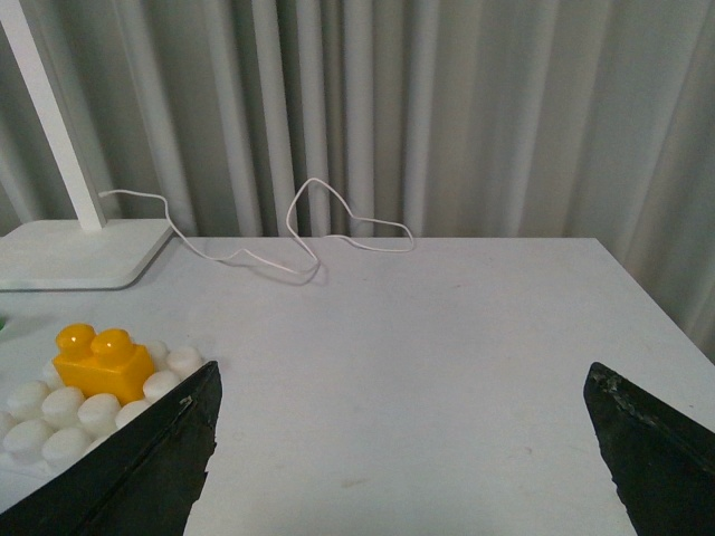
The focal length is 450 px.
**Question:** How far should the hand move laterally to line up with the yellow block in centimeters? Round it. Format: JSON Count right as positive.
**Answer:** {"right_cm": -20}

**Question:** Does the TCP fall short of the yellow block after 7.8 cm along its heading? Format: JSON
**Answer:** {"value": true}

